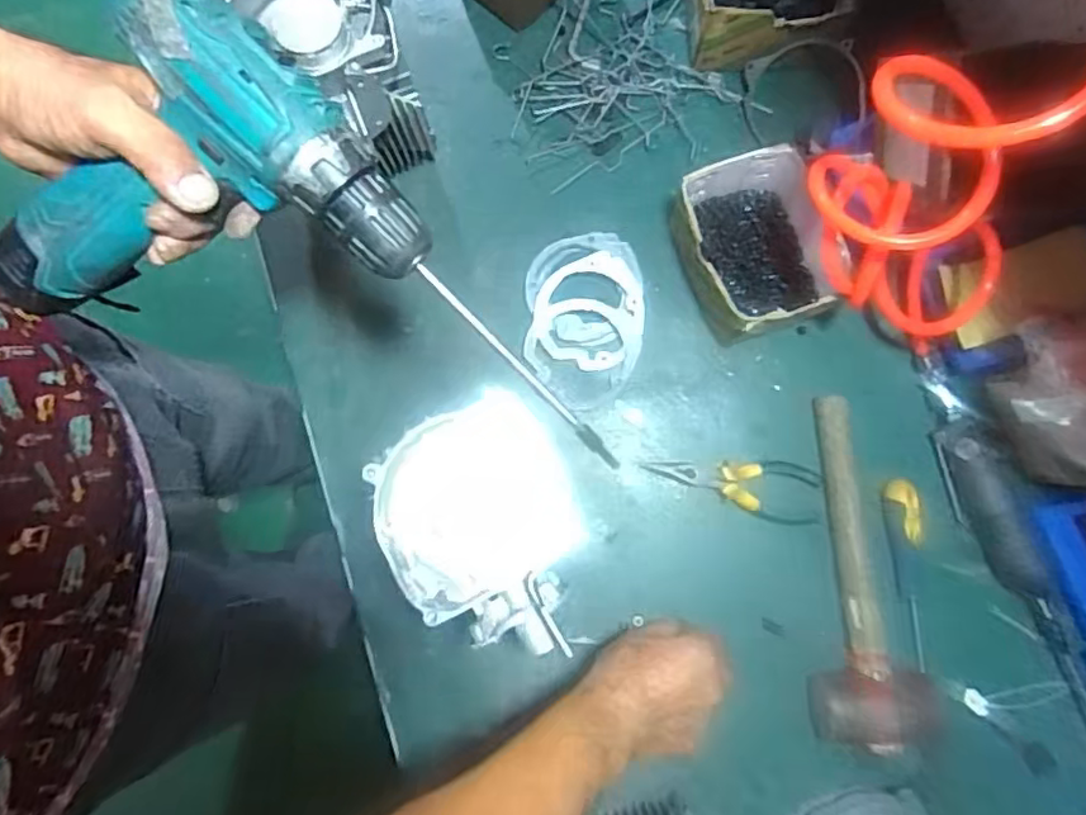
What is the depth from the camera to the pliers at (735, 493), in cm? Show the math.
Edge pixels: (657, 461), (816, 492)
Physical span parallel to the image plane ≈ 14.4 cm
Span in the image = √((816 − 657)² + (492 − 461)²) = 162 px
Focal length ≈ 710 px
Depth = focal length × physical span ÷ span in the image = 710 × 14.4 ÷ 162 = 63.1 cm
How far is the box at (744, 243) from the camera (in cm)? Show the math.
Edge pixels: (727, 158), (775, 329)
Physical span parallel to the image plane ≈ 16.2 cm
Span in the image = √((775 − 727)² + (329 − 158)²) = 178 px
Depth = focal length × physical span ÷ span in the image = 710 × 16.2 ÷ 178 = 64.6 cm
